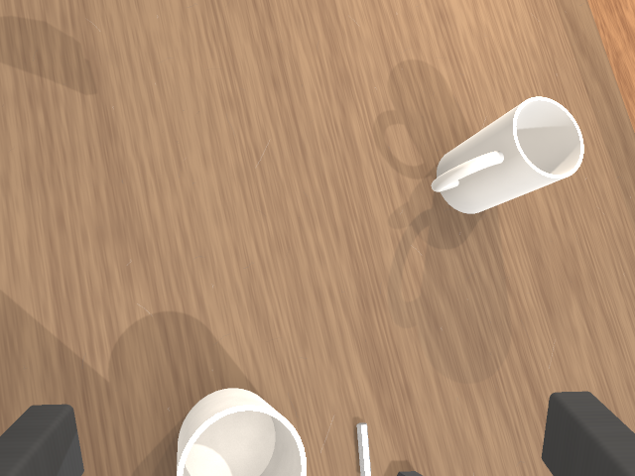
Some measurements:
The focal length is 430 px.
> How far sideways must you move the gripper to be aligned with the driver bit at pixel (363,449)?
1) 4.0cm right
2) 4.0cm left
1
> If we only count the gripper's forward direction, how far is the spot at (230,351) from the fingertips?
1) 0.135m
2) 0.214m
2
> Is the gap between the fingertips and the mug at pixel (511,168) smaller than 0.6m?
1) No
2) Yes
2
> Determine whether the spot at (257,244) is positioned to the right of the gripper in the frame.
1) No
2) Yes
1
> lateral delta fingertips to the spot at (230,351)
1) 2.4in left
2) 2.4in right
1
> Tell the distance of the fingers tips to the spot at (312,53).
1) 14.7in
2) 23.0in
1
